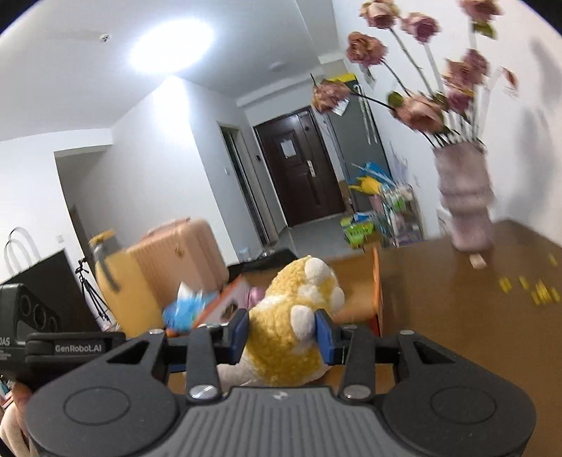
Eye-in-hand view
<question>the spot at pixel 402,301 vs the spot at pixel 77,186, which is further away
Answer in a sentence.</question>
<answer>The spot at pixel 77,186 is more distant.</answer>
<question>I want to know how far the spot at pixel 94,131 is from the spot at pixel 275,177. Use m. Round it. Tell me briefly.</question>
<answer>About 3.4 m, straight-line.</answer>
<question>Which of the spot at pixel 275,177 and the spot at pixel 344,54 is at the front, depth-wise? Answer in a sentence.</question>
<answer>It looks like the spot at pixel 344,54 is nearer.</answer>
